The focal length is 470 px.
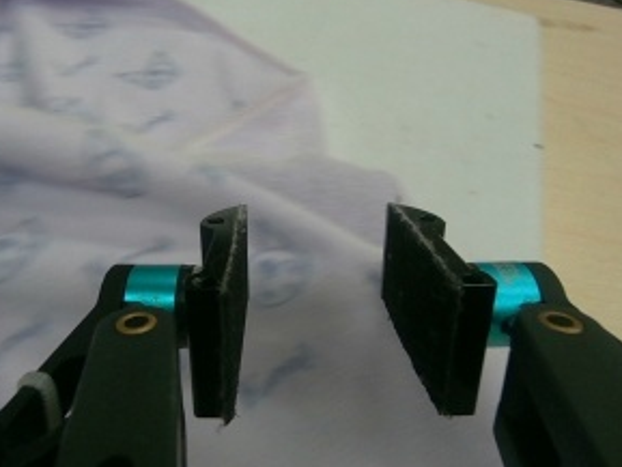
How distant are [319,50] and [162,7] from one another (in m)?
0.097

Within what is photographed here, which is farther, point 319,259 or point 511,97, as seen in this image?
point 511,97

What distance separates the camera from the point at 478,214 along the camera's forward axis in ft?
0.652

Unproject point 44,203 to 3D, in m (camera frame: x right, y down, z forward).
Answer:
(-0.104, -0.012, 0.173)

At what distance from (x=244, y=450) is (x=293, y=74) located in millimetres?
179

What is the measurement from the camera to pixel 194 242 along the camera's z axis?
6.82 inches

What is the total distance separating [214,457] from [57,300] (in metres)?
0.074

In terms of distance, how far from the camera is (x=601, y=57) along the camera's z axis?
0.297 metres

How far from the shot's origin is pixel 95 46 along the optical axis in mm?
236

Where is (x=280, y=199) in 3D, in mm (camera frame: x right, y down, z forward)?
(-13, -14, 188)

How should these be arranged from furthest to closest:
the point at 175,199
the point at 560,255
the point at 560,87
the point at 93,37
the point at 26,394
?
the point at 560,87 → the point at 93,37 → the point at 560,255 → the point at 175,199 → the point at 26,394

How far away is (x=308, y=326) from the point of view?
15.9cm

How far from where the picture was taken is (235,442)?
0.134 meters

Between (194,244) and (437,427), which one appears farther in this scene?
(194,244)

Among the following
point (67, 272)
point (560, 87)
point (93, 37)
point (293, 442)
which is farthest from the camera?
point (560, 87)

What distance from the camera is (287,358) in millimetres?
151

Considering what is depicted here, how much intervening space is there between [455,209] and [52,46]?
217 mm

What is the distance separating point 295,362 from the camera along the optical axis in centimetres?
15.1

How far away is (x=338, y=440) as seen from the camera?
0.139 m

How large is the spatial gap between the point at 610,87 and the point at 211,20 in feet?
0.751

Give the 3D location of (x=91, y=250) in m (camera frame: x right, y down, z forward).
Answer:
(-0.080, 0.006, 0.164)

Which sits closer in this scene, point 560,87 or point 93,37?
point 93,37

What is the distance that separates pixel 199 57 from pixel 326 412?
18.7 centimetres
